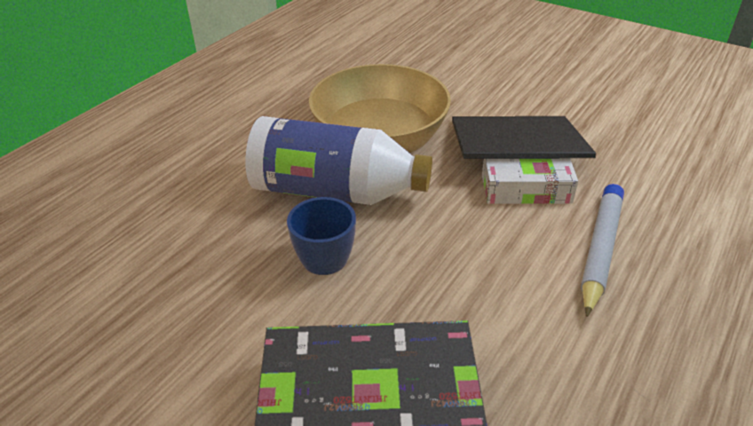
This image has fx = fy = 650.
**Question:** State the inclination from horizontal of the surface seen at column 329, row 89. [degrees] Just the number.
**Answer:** 69

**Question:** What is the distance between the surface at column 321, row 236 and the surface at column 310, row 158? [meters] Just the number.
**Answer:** 0.063

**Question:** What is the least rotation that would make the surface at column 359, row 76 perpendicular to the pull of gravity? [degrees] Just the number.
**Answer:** 70

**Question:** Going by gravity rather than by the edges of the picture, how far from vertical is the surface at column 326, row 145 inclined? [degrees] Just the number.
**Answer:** 60

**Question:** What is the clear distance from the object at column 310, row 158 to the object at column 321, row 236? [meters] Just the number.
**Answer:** 0.026

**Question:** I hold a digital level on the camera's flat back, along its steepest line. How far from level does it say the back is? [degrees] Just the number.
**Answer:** 50

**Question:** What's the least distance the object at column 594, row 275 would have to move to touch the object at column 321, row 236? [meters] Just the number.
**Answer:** 0.168

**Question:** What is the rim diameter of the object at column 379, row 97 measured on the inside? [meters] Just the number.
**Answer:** 0.131

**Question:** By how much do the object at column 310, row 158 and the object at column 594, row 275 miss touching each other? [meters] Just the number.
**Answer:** 0.135

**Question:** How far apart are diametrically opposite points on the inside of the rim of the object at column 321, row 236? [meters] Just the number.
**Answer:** 0.045

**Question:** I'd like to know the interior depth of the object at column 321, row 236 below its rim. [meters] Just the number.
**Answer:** 0.035

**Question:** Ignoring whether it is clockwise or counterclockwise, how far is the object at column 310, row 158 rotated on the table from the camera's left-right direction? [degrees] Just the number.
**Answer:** 13

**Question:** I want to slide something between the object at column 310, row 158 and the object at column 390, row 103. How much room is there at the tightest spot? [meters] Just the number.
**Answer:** 0.009

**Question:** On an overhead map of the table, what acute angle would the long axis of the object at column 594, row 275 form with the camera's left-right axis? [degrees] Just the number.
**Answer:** 68

